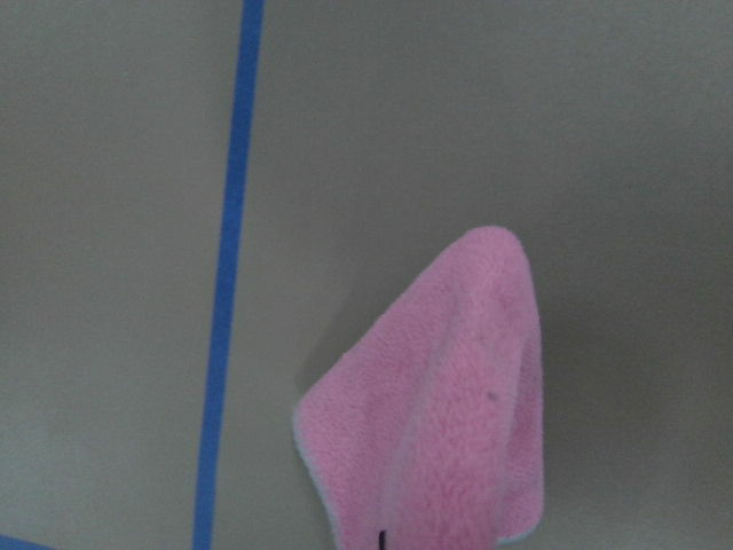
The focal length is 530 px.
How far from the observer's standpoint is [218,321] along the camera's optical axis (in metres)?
0.248

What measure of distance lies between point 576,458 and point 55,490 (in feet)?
0.849

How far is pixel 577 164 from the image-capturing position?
207mm

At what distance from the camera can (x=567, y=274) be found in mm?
210

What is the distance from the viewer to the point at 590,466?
0.213 meters

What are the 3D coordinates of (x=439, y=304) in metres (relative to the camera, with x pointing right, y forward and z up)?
(0.024, 0.180, -0.010)

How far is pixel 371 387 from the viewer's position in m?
0.198

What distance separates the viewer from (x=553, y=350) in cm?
21.3

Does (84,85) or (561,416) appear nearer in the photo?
(561,416)

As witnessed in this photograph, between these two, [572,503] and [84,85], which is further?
[84,85]

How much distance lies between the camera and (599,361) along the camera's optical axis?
210 millimetres

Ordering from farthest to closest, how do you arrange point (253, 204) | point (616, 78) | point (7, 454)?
point (7, 454) > point (253, 204) > point (616, 78)

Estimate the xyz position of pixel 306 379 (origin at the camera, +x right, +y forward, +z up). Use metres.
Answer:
(-0.028, 0.240, -0.048)

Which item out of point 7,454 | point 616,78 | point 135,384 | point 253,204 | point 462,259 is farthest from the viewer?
point 7,454

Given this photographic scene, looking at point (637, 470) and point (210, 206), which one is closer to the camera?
point (637, 470)

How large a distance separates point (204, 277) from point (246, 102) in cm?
8.3

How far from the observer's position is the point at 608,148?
204 mm

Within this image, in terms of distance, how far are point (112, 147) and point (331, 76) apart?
11.3 cm

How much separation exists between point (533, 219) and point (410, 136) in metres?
0.061

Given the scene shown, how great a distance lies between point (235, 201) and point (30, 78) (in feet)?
0.421

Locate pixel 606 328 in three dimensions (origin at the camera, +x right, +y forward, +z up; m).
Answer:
(0.094, 0.208, -0.022)

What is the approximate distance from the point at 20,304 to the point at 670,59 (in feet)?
1.045

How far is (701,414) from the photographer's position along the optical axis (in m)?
0.203
